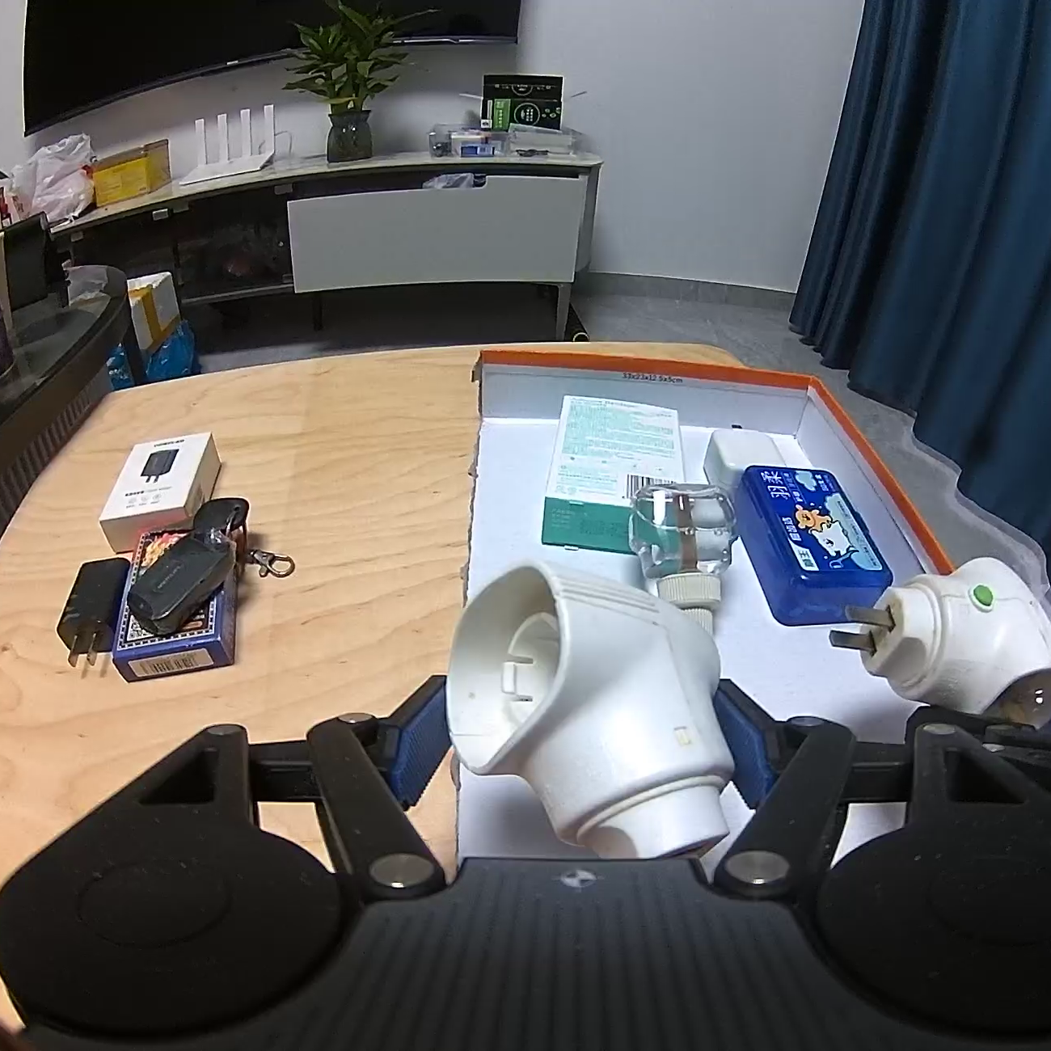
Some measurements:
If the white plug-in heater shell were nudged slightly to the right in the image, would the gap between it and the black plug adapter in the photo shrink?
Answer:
No.
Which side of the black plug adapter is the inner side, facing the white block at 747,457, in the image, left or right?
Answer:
Right.
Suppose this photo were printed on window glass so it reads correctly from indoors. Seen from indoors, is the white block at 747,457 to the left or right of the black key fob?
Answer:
Right.
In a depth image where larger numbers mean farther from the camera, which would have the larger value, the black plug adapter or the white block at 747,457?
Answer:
The white block.
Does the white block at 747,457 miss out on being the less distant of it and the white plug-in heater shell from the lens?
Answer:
Yes.
